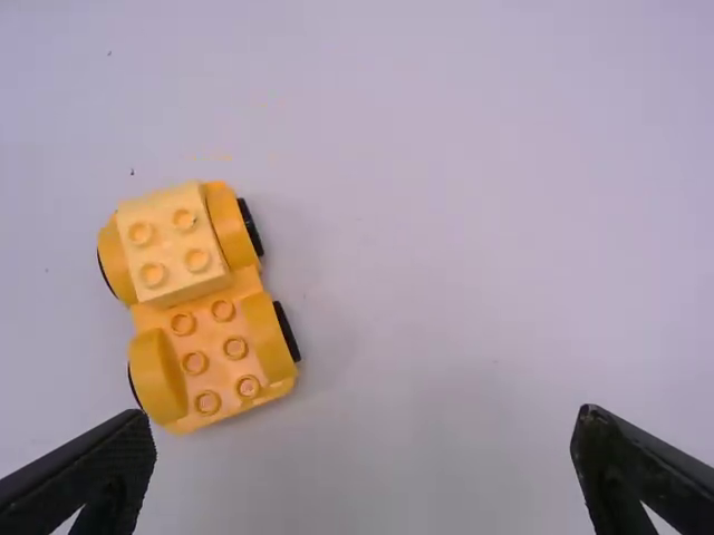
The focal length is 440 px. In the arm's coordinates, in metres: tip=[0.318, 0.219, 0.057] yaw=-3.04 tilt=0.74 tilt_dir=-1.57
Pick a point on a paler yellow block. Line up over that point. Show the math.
Paler yellow block: pixel (174, 242)
Going straight down, the gripper lands at: (342, 416)
Error right in the image ≈ -0.063 m
Error up in the image ≈ 0.062 m
Image right, in the arm's axes = (cos(yaw), sin(yaw)) = (cos(-3.04), sin(-3.04)) = (-0.995, -0.101)
Image up, in the arm's axes = (-sin(yaw), cos(yaw)) = (0.101, -0.995)
Move = error right × image right + error up × image up = -0.063 × (-0.995, -0.101) + 0.062 × (0.101, -0.995) = (0.069, -0.055) m
Target = tip + move = (0.318, 0.219) + (0.069, -0.055) = (0.387, 0.164) m
Distance to move = √(0.069² + (-0.055)²) = 0.088 m
Lined up to begin with (within 0.02 m)? 0.088 ≥ 0.02, so no
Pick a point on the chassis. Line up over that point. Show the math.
Chassis: pixel (214, 358)
Going straight down, the gripper lands at: (342, 416)
Error right in the image ≈ -0.050 m
Error up in the image ≈ 0.022 m
Image right, in the arm's axes = (cos(yaw), sin(yaw)) = (cos(-3.04), sin(-3.04)) = (-0.995, -0.101)
Image up, in the arm's axes = (-sin(yaw), cos(yaw)) = (0.101, -0.995)
Move = error right × image right + error up × image up = -0.050 × (-0.995, -0.101) + 0.022 × (0.101, -0.995) = (0.052, -0.017) m
Target = tip + move = (0.318, 0.219) + (0.052, -0.017) = (0.370, 0.202) m
Distance to move = √(0.052² + (-0.017)²) = 0.055 m
Lined up to begin with (within 0.02 m)? 0.055 ≥ 0.02, so no
